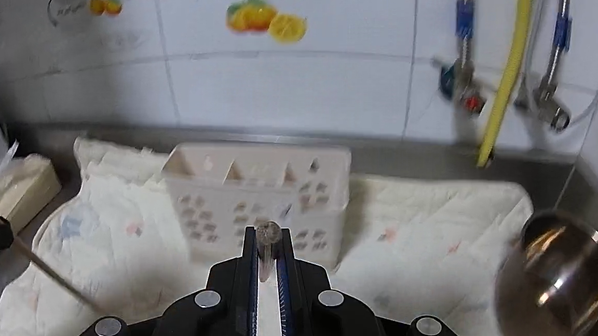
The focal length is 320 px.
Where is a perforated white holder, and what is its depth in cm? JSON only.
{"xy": [258, 199], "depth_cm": 30.9}
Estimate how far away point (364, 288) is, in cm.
34.4
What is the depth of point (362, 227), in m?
0.420
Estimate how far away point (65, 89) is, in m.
0.509
